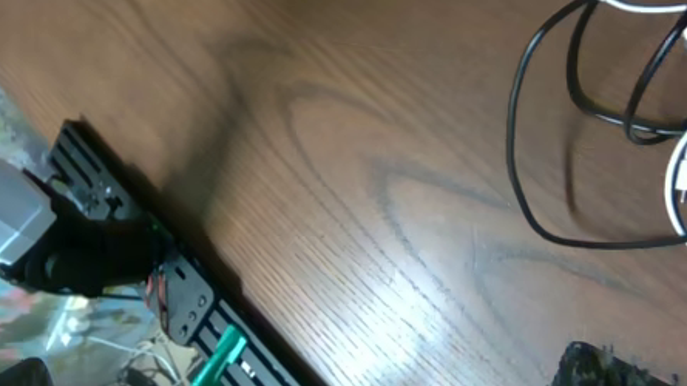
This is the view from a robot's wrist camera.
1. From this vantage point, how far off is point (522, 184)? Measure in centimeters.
Around 34.2 cm.
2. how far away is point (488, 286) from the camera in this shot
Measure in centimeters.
Around 34.9 cm.
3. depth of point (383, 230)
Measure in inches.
Around 15.2 in.
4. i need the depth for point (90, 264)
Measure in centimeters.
Around 38.3 cm.
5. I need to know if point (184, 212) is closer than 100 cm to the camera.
Yes.
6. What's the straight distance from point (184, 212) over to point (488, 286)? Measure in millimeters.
Around 290 mm.
